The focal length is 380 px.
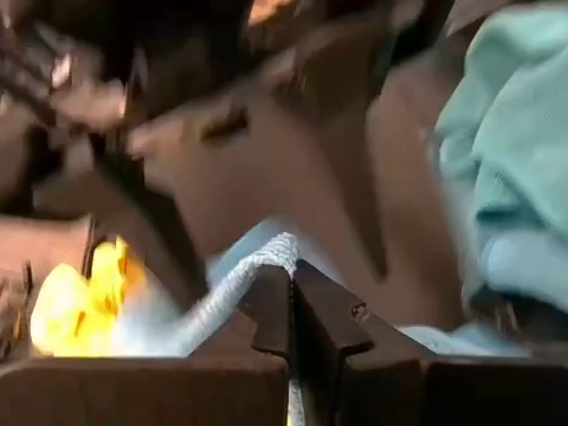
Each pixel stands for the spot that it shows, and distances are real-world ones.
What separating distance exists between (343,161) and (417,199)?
0.27 meters

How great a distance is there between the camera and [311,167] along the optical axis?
46.8 centimetres

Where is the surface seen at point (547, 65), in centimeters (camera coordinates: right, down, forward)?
(15.6, -8.8, 24.2)

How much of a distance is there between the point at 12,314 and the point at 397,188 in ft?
9.28

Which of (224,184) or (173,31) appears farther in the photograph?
(224,184)

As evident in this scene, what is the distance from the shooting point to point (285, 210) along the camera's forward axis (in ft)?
1.51

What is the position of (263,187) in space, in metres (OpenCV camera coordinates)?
(-0.028, -0.033, 0.498)

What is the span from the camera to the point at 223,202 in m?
0.53

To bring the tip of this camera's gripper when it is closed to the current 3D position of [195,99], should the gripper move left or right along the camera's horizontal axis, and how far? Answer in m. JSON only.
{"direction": "left", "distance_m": 0.033}

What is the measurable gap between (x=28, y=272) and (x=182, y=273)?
2981 millimetres

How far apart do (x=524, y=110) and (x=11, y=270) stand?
10.744 feet

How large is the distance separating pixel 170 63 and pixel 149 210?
0.05 meters

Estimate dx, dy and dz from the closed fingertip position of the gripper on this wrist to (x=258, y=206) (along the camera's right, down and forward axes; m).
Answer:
(-0.034, -0.028, 0.378)

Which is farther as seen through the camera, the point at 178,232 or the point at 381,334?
the point at 178,232

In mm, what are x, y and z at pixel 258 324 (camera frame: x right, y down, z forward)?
(-5, 20, 67)

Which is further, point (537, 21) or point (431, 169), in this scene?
point (431, 169)

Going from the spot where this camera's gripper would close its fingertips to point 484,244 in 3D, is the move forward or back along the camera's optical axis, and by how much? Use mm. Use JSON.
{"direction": "forward", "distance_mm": 109}

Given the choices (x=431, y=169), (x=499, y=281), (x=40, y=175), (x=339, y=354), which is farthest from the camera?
(x=431, y=169)

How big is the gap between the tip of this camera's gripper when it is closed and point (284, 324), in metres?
0.04

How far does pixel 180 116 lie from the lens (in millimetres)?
142

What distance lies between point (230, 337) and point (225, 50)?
103 mm

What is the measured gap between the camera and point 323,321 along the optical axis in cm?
7.1

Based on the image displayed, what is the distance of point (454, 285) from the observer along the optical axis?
32.5 centimetres

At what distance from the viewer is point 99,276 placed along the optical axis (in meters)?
0.41

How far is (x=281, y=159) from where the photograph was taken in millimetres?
503

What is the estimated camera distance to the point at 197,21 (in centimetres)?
12.3

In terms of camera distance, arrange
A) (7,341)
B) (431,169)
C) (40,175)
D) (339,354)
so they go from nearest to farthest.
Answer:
(339,354) < (40,175) < (431,169) < (7,341)
